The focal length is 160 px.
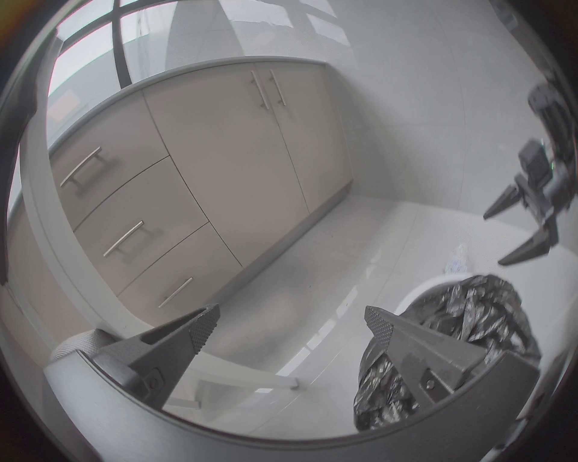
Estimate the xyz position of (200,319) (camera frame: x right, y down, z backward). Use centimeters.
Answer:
(-4.8, 4.8, -7.1)

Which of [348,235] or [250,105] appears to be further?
[348,235]

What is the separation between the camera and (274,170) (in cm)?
54.9

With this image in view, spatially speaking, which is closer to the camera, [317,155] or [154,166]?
[154,166]

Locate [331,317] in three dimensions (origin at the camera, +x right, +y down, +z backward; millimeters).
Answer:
(128, 260, -423)

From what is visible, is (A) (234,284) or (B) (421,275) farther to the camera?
(A) (234,284)

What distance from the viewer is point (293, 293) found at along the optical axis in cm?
54.7

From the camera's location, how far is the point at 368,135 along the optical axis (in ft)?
2.166

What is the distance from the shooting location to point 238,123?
42.1 cm

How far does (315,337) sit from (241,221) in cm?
43.3

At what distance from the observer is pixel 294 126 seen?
54.9 centimetres

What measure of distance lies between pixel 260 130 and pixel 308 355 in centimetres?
71.0

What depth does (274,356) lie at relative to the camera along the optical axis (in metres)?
0.378

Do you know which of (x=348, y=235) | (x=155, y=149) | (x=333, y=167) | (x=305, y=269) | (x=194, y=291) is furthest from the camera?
(x=333, y=167)

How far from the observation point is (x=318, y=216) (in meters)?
0.853

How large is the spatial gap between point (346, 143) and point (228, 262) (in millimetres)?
848

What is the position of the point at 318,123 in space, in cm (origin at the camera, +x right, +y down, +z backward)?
(13.5, -49.3, -61.8)

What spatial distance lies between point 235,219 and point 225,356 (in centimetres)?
47.0

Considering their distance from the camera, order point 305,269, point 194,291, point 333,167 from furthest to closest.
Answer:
point 333,167 > point 305,269 > point 194,291

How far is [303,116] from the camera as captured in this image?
56.2 centimetres

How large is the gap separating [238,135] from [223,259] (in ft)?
1.359

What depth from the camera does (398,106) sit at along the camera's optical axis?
46.7cm

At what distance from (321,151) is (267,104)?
0.321m
